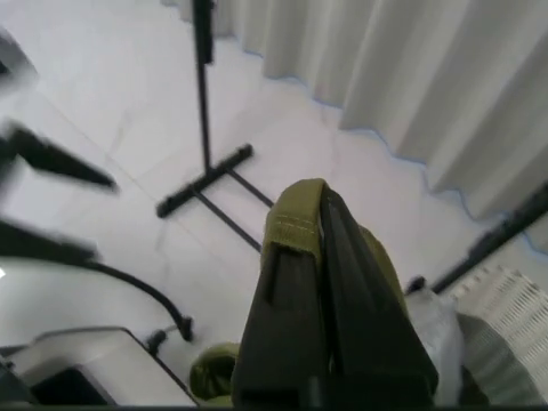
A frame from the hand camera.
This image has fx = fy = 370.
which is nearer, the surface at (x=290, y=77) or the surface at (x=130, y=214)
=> It looks like the surface at (x=130, y=214) is nearer.
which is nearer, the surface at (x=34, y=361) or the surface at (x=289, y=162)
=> It looks like the surface at (x=34, y=361) is nearer.
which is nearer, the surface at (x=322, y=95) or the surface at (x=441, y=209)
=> It looks like the surface at (x=441, y=209) is nearer.
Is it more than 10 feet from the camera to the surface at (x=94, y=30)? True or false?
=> False.
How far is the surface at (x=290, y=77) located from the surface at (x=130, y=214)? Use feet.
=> Close to 2.9 feet.
